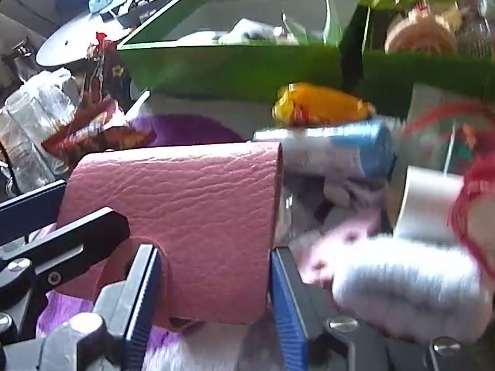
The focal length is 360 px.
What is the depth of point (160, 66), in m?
0.391
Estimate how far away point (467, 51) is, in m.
0.230
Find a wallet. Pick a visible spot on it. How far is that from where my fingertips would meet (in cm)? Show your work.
Where the fingertips would meet: at (217, 264), depth ≈ 12.9 cm
Wallet: at (188, 217), depth ≈ 13.1 cm
Ahead = object depth - fingertip depth = 13.1 - 12.9 = 0.2 cm
Right of the fingertips ≈ -1.0 cm
Down from the fingertips ≈ -1.7 cm
Distance = sqrt(ahead^2 + right^2 + down^2) = sqrt(0.2^2 + (-1.0)^2 + (-1.7)^2) = 2.0 cm
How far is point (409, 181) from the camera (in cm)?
17.0
